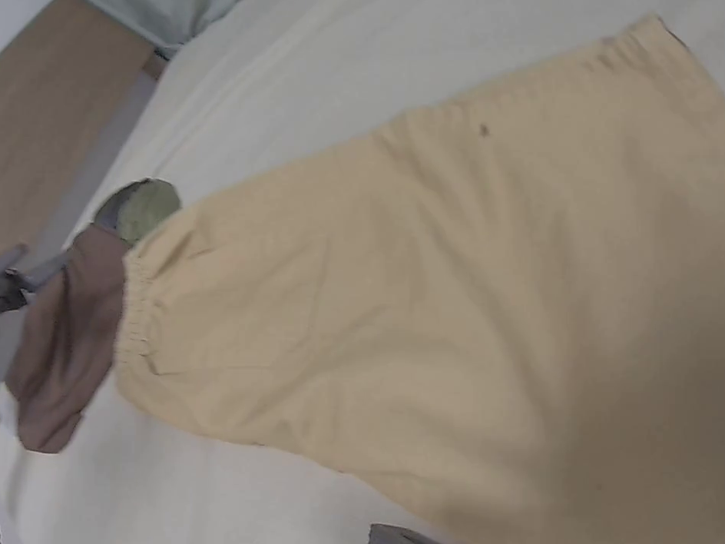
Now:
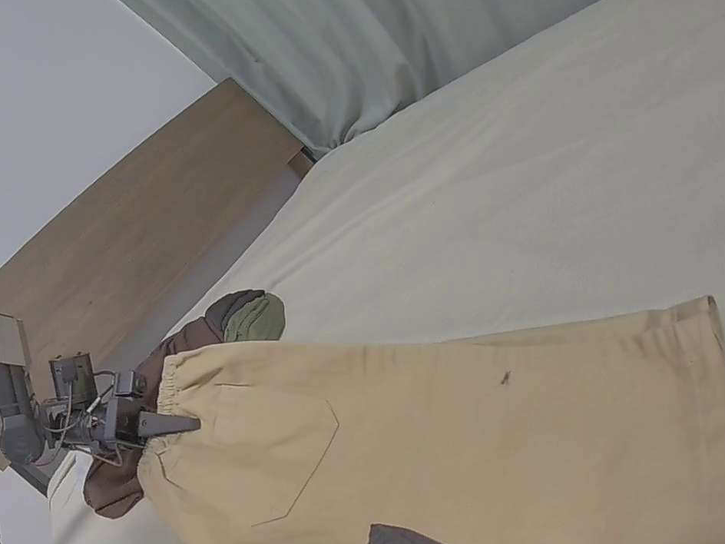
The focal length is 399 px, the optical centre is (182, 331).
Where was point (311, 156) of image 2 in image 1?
[164, 55]
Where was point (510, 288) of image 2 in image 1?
[413, 85]
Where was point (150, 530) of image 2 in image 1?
[103, 444]
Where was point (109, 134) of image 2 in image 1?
out of view
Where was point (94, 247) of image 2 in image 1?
out of view
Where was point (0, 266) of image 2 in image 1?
out of view
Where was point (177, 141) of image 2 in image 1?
[21, 62]
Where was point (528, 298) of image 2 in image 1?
[435, 87]
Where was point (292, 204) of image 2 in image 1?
[155, 101]
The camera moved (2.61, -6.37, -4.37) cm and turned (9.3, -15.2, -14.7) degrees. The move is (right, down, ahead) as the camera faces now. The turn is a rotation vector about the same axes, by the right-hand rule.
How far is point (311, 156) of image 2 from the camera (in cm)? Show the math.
Match in image 1: (164, 55)
Lens distortion: too large to triangulate
Depth by eye: about 140.9 cm
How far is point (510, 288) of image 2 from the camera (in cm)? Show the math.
Match in image 1: (413, 85)
Lens distortion: too large to triangulate
Depth by eye: about 27.6 cm
